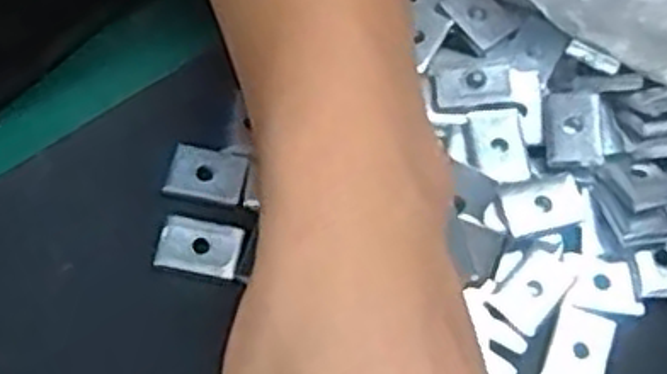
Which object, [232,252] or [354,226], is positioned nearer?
[354,226]

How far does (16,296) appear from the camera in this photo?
1.085ft

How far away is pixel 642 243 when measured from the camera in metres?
0.344

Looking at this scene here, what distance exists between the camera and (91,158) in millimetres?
350

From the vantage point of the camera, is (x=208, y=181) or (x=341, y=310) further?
(x=208, y=181)

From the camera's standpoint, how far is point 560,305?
0.335 metres

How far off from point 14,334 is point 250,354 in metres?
0.122

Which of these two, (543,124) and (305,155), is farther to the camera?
(543,124)

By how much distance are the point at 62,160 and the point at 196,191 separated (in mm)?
50

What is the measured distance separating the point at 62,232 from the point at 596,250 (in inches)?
7.34

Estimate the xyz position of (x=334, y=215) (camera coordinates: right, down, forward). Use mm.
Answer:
(0, 7, 247)

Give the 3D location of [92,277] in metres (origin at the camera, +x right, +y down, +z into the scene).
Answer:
(-0.082, 0.031, 0.334)

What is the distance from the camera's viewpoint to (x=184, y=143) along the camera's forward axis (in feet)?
1.163

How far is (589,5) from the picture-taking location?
1.141 feet

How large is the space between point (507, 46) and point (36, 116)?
0.182 meters

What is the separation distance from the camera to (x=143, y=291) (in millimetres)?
334

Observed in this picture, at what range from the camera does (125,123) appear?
0.357 metres

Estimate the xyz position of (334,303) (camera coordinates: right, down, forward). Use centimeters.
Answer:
(0.0, 2.8, 23.5)

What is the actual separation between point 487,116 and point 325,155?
0.384 feet

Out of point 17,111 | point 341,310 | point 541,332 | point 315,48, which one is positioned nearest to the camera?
point 341,310

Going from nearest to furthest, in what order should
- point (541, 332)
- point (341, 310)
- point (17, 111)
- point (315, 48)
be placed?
point (341, 310)
point (315, 48)
point (541, 332)
point (17, 111)

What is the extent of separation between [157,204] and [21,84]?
77mm

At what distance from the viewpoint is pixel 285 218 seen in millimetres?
250
